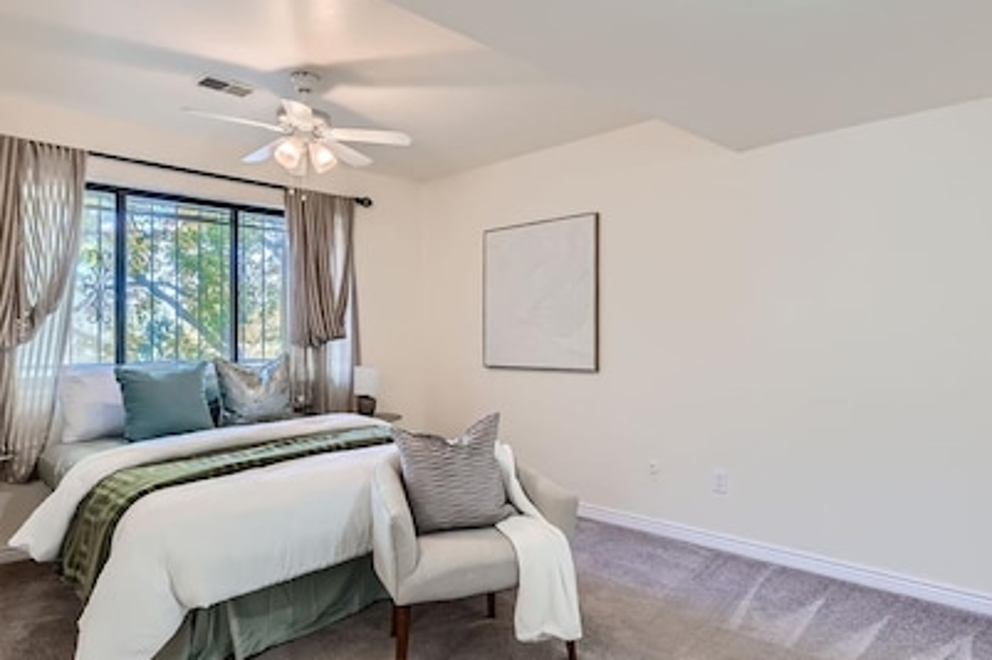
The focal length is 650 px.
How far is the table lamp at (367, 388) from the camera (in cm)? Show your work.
Edge pixels: (365, 366), (364, 415)
Actual size ≈ 35.9 cm
Apparent size = √((365 - 364)² + (415 - 366)²) = 49 px
Distance from the camera = focal length × actual size / apparent size = 650 × 35.9 / 49 = 476.2 cm
